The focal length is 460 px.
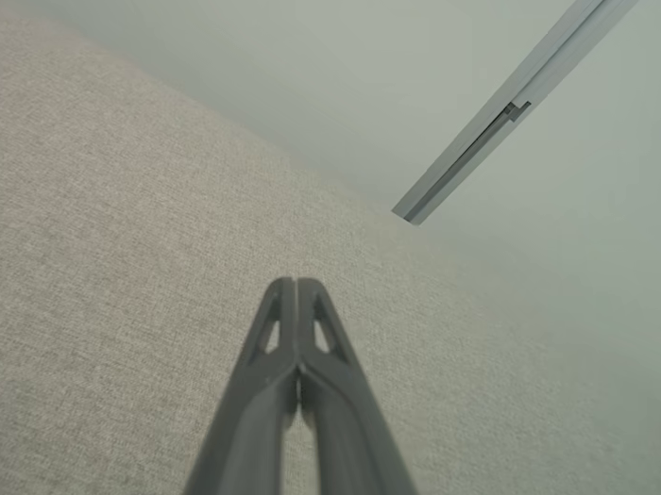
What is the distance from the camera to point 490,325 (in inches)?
15.95

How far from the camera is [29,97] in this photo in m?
0.276

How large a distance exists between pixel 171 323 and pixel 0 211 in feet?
0.311

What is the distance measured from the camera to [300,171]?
1.421 feet

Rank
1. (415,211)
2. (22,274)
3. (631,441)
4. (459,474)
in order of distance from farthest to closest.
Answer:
(415,211) → (631,441) → (459,474) → (22,274)

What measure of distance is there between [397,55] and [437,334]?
1.607 ft

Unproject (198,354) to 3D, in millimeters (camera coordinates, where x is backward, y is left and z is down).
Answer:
(-211, 62, 50)

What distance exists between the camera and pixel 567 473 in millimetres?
312

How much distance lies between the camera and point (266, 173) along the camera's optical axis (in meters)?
0.385

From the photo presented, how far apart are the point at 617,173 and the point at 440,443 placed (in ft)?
2.387

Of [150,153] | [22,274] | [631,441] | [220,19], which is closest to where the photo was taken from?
[22,274]

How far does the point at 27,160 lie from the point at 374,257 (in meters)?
0.247

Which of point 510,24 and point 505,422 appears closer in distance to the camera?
point 505,422

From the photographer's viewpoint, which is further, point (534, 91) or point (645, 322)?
point (645, 322)

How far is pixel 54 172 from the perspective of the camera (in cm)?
24.0

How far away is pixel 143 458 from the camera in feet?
0.547

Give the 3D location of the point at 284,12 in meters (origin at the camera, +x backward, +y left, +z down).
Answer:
(-0.649, 0.065, -0.331)

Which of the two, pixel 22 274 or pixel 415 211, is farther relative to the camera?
pixel 415 211

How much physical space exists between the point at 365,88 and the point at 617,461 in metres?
0.566

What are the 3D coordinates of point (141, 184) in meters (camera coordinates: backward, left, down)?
(-0.274, 0.115, -0.038)

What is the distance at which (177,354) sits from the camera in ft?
0.669

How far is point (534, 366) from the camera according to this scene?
39.7 cm

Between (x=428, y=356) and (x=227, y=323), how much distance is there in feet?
0.484
